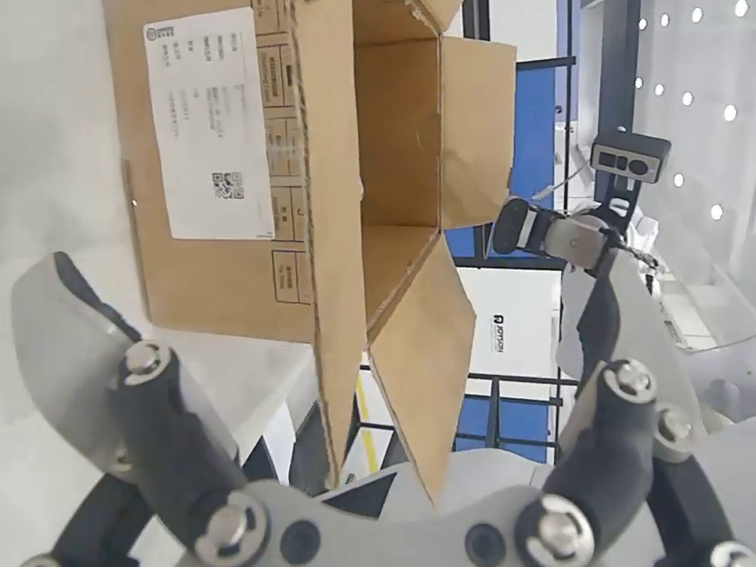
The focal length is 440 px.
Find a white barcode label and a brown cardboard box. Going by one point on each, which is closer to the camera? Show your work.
White barcode label: pixel (204, 61), depth ≈ 24.1 cm
Brown cardboard box: pixel (409, 128), depth ≈ 47.1 cm
Compare the depths: 24.1 < 47.1
Answer: white barcode label
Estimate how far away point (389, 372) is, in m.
0.285
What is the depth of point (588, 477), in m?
0.066
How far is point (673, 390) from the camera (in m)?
0.084
